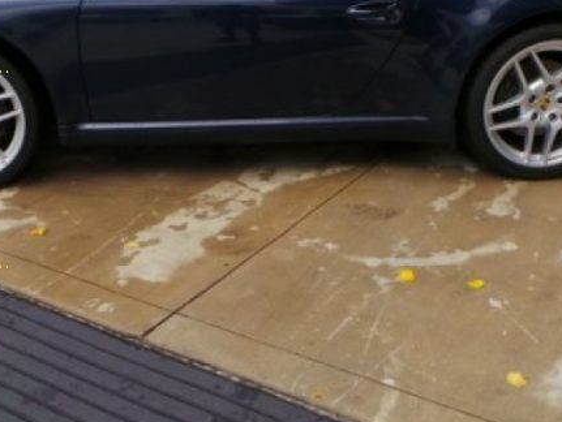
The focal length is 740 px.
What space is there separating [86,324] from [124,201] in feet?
3.25

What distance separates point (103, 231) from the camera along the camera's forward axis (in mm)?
3066

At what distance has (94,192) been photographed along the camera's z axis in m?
3.42

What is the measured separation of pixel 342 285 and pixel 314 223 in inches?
20.1

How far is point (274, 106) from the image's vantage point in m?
3.29

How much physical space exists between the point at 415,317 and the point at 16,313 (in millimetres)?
1346

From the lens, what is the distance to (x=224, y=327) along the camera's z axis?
2.42m

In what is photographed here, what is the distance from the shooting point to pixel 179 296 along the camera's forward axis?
102 inches

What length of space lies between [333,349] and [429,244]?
82 centimetres

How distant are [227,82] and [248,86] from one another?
93 millimetres

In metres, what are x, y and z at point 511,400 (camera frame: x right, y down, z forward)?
(0.64, 0.53, 2.09)

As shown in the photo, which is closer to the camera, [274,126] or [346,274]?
[346,274]

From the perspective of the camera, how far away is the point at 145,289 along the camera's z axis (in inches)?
104

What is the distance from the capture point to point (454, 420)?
202cm

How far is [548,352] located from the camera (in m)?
2.29

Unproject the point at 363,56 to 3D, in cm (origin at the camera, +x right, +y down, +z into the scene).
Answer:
(35, -67, 321)

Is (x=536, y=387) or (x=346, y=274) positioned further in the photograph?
(x=346, y=274)

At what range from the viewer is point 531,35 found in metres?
3.26

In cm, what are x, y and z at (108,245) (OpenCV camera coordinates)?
(-69, 14, 295)

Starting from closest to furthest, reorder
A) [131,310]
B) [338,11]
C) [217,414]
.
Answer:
[217,414]
[131,310]
[338,11]

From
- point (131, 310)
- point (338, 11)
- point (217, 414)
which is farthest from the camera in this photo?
point (338, 11)

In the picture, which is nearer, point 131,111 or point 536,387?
point 536,387

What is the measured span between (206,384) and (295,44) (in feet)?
5.30
